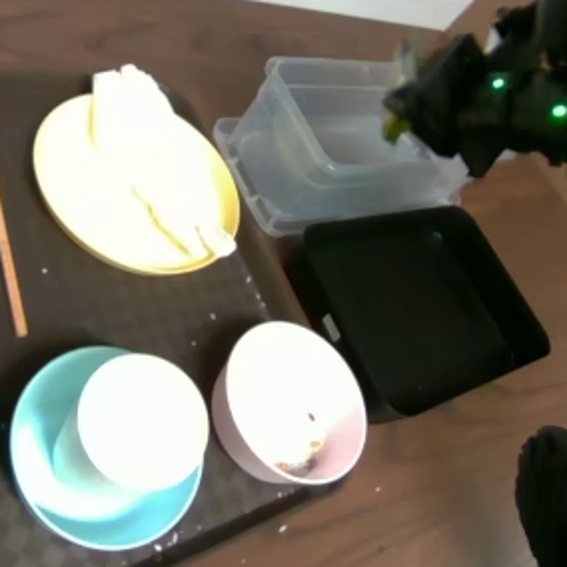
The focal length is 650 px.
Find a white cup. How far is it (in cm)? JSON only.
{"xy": [132, 440], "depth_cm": 34.7}
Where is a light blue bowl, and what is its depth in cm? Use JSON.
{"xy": [132, 526], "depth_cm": 38.5}
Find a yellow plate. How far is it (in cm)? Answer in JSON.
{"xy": [100, 214], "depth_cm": 52.3}
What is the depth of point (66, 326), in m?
0.459
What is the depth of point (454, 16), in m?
1.057
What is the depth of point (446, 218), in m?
0.736
